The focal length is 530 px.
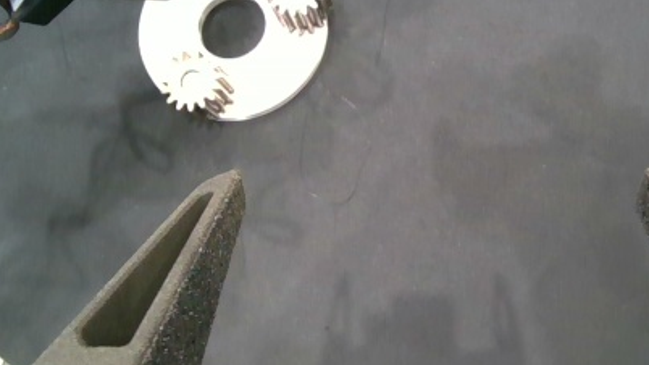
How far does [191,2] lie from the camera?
15.90 inches

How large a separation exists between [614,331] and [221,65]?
325 mm

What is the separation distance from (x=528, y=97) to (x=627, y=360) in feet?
0.62

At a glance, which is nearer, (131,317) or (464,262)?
(131,317)

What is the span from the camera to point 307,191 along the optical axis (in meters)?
0.37

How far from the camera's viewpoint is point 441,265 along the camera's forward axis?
1.129 ft

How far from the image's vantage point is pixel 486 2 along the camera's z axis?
0.37 metres

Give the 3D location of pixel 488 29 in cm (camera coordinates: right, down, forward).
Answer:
(11.7, -10.9, 36.8)

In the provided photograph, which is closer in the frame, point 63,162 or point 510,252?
point 510,252

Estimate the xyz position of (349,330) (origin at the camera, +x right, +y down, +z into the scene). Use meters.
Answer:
(0.017, 0.099, 0.348)

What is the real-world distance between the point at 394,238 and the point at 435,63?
12.7cm

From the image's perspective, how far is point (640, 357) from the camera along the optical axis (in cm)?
31.0

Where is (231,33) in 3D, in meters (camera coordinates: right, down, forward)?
(-0.066, -0.109, 0.401)

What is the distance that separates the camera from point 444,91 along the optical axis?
0.36 meters

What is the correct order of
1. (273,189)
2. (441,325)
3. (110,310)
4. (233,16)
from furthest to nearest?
(233,16)
(273,189)
(441,325)
(110,310)

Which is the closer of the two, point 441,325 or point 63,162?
point 441,325

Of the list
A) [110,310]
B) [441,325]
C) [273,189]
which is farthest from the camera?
[273,189]

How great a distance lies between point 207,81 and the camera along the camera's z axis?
14.54 inches

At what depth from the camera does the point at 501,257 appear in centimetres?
33.8

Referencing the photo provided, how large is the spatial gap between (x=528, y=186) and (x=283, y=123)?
0.18 metres

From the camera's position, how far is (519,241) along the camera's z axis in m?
0.34

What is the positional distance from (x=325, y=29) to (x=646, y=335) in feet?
0.99

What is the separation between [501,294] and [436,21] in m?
0.20
